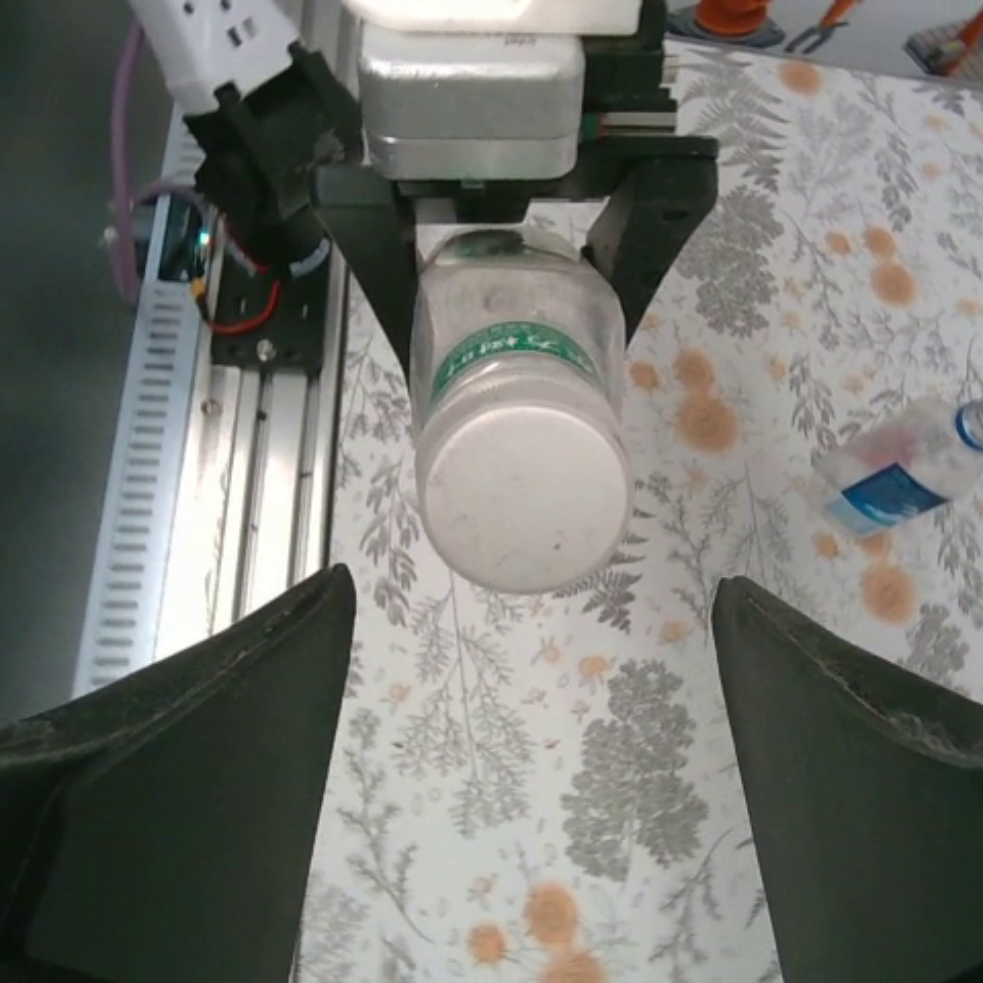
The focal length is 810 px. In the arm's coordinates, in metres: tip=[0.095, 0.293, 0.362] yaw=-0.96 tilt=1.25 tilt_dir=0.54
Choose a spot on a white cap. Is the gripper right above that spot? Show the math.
White cap: at (523, 465)
Spot straight below the gripper: (533, 591)
Gap right in the picture ≈ -0.005 m
Gap up in the picture ≈ 0.018 m
Picture right, in the arm's axes = (cos(yaw), sin(yaw)) = (cos(-0.96), sin(-0.96)) = (0.574, -0.819)
Picture up, in the arm's axes = (-sin(yaw), cos(yaw)) = (0.819, 0.574)
Move = gap right · picture right + gap up · picture up = -0.005 · (0.574, -0.819) + 0.018 · (0.819, 0.574) = (0.012, 0.014) m
Goal = tip + move = (0.095, 0.293) + (0.012, 0.014) = (0.107, 0.307) m
Distance to move = √(0.012² + 0.014²) = 0.018 m
Lined up (within 0.02 m)? 0.018 < 0.02, so yes
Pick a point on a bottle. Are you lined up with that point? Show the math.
Bottle: at (922, 459)
Spot straight below the gripper: (533, 591)
Gap right in the picture ≈ 0.268 m
Gap up in the picture ≈ 0.144 m
Picture right, in the arm's axes = (cos(yaw), sin(yaw)) = (cos(-0.96), sin(-0.96)) = (0.574, -0.819)
Picture up, in the arm's axes = (-sin(yaw), cos(yaw)) = (0.819, 0.574)
Move = gap right · picture right + gap up · picture up = 0.268 · (0.574, -0.819) + 0.144 · (0.819, 0.574) = (0.272, -0.137) m
Goal = tip + move = (0.095, 0.293) + (0.272, -0.137) = (0.367, 0.156) m
Distance to move = √(0.272² + (-0.137)²) = 0.305 m
Lined up (within 0.02 m)? 0.305 ≥ 0.02, so no
